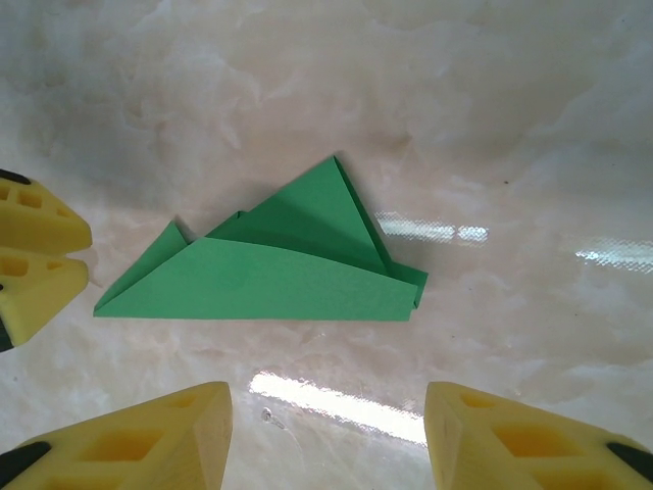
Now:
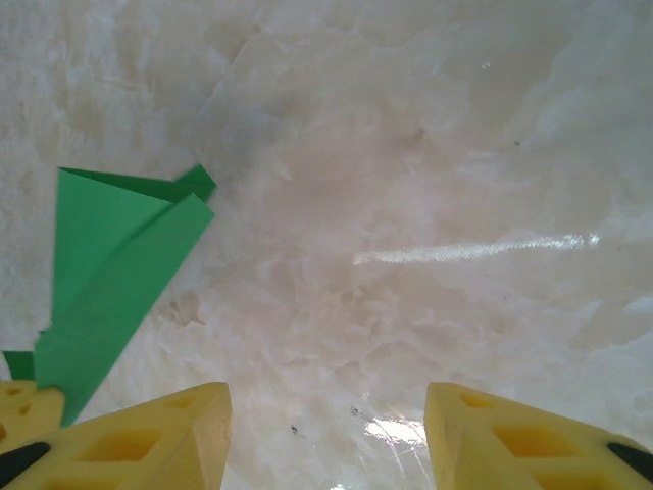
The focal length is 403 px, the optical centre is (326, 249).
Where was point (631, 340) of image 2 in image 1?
[561, 401]
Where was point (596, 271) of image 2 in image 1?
[548, 331]
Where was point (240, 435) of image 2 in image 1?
hidden
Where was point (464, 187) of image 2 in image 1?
[439, 212]
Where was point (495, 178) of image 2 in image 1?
[474, 212]
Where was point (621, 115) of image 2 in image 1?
[616, 184]
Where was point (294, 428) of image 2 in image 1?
hidden
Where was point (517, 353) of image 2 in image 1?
hidden
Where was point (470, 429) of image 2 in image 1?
on the gripper
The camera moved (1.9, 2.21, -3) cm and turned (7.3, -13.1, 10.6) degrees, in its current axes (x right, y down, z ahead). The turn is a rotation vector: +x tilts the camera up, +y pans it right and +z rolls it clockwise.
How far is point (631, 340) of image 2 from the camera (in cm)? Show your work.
Same point in image 1: (561, 401)
Lens distortion: small
Corrected for the turn = (561, 401) rotated by (-7.3, 13.1, -10.6) degrees = (765, 432)
Disparity in x = 765 − 631 = 134 px
Pixels from centre = 765 − 326 = 439 px
Depth = (focal length × move right − pixels from centre × move ahead) ÷ disparity = (403 × 1.9 − 439 × (-3)) ÷ 134 = (765.7 − (-1317)) ÷ 134 = 2082.7 ÷ 134 = 15.5 cm
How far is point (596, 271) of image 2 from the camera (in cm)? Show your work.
Same point in image 1: (548, 331)
Lens distortion: small
Corrected for the turn = (548, 331) rotated by (-7.3, 13.1, -10.6) degrees = (719, 345)
Disparity in x = 719 − 596 = 123 px
Pixels from centre = 719 − 326 = 393 px
Depth = (focal length × move right − pixels from centre × move ahead) ÷ disparity = (403 × 1.9 − 393 × (-3)) ÷ 123 = (765.7 − (-1179)) ÷ 123 = 1944.7 ÷ 123 = 15.8 cm
